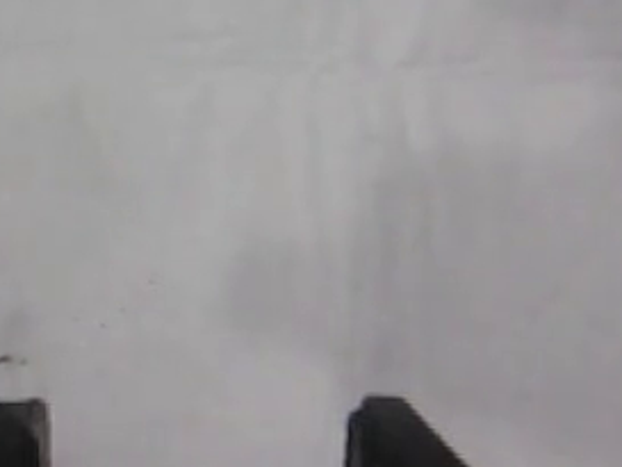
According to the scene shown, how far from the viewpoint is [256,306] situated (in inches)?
11.05

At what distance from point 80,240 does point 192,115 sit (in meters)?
0.044

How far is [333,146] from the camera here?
291 mm

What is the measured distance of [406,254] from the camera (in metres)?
0.286

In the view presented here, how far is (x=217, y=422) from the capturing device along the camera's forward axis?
10.78 inches

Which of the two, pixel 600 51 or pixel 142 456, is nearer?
pixel 142 456

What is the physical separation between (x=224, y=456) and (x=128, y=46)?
0.110 metres

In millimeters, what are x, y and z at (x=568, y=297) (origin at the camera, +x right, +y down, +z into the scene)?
(63, 16, 286)

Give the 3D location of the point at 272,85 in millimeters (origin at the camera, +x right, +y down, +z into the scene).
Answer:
(-10, -39, 294)

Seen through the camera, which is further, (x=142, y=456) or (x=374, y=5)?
(x=374, y=5)

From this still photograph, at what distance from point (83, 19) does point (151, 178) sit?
0.161ft

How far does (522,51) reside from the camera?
0.986 feet

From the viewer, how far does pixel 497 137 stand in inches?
11.60

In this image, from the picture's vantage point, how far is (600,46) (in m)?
0.302

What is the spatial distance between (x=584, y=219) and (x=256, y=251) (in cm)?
8.3

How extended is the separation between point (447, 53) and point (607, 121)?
0.044 metres

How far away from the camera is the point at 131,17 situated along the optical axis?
0.971 ft

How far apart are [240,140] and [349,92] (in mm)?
32

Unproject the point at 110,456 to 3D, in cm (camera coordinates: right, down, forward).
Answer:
(-4.9, 5.4, 27.0)

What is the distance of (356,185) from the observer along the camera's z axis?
28.9 cm
